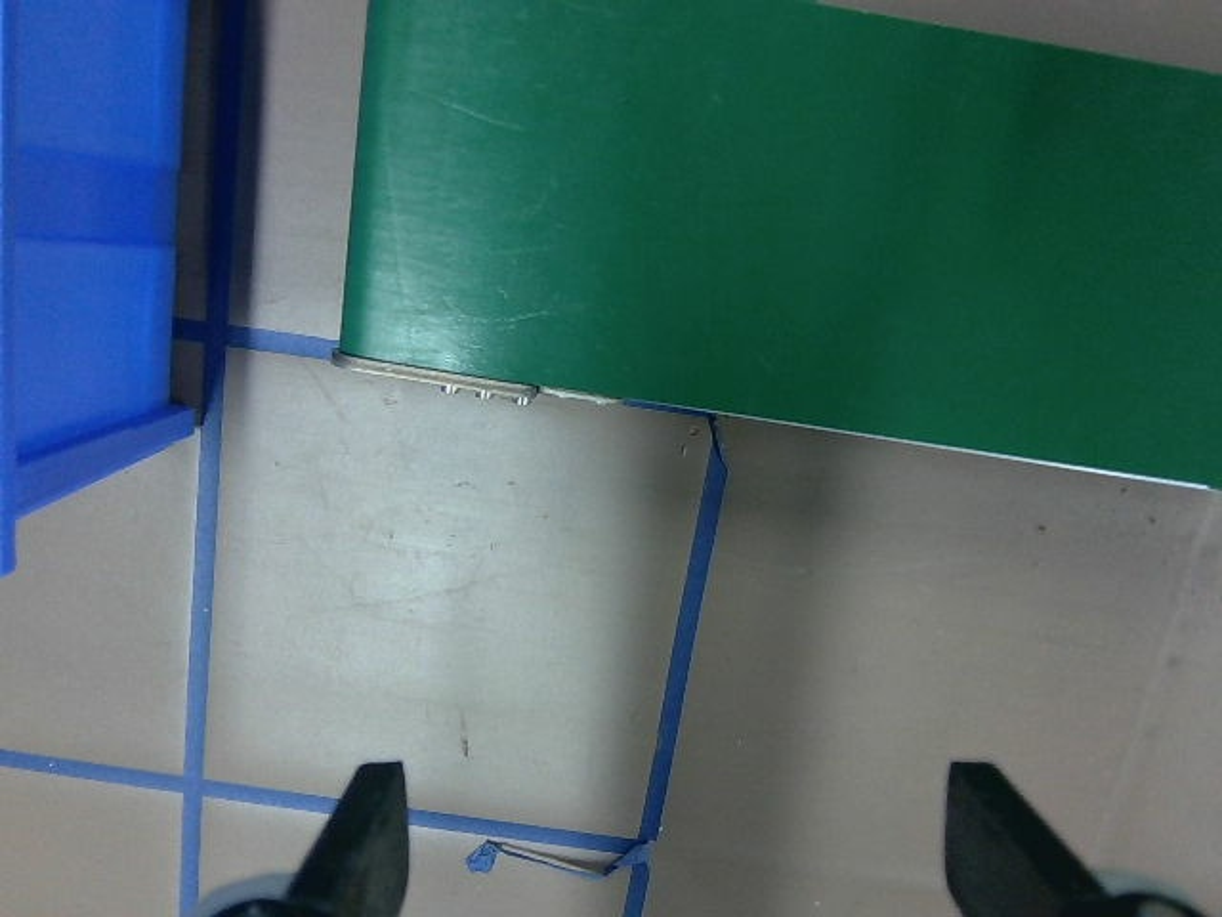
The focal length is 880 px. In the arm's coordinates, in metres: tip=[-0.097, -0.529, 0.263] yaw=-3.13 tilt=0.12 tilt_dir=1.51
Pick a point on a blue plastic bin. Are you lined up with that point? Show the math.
Blue plastic bin: at (90, 77)
Going straight down, the gripper lands at: (646, 457)
Offset right in the image ≈ -0.199 m
Offset up in the image ≈ 0.157 m
Image right, in the arm's axes = (cos(yaw), sin(yaw)) = (cos(-3.13), sin(-3.13)) = (-1.000, -0.012)
Image up, in the arm's axes = (-sin(yaw), cos(yaw)) = (0.012, -1.000)
Move = offset right × image right + offset up × image up = -0.199 × (-1.000, -0.012) + 0.157 × (0.012, -1.000) = (0.201, -0.155) m
Goal = tip + move = (-0.097, -0.529) + (0.201, -0.155) = (0.104, -0.684) m
Distance to move = √(0.201² + (-0.155)²) = 0.254 m
Lined up (within 0.02 m)? 0.254 ≥ 0.02, so no
